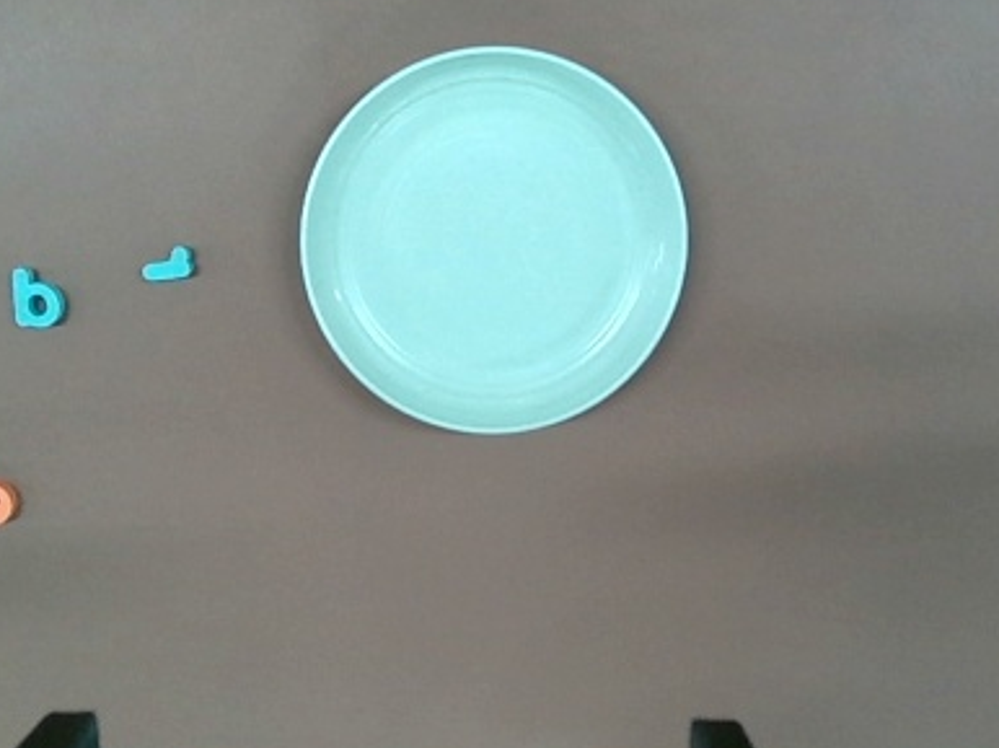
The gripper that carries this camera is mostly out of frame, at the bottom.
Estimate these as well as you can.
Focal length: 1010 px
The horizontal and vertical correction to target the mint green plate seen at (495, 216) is 28 mm to the right and 101 mm up.
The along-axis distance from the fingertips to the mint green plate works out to 381 mm.
